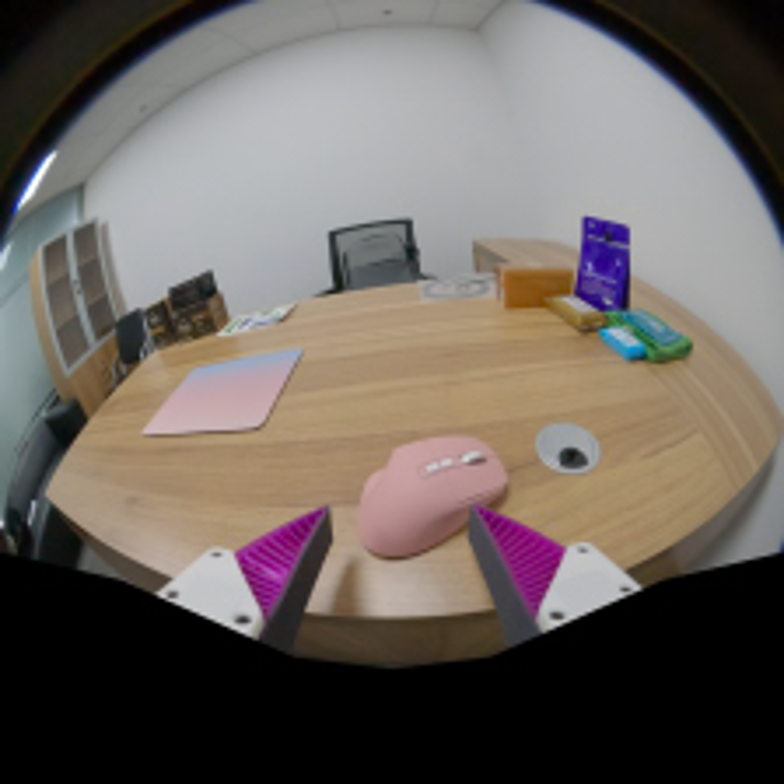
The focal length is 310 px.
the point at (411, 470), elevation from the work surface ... 4.4 centimeters
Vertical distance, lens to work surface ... 20.4 centimeters
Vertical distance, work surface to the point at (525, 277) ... 6.0 centimeters
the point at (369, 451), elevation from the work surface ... 0.0 centimeters
